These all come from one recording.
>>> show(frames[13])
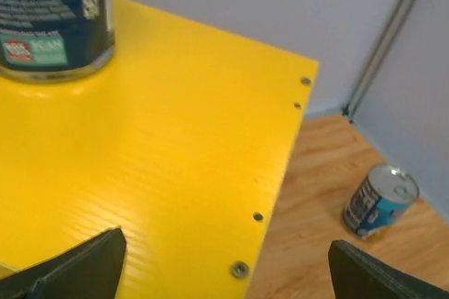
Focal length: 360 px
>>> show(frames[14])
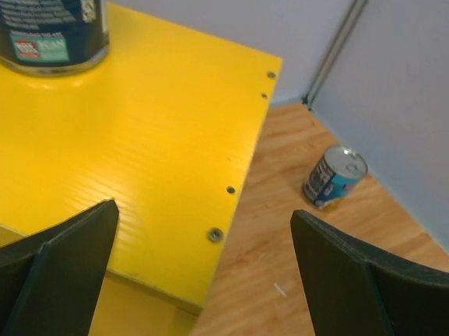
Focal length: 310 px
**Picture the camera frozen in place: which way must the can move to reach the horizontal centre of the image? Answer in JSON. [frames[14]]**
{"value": "left"}

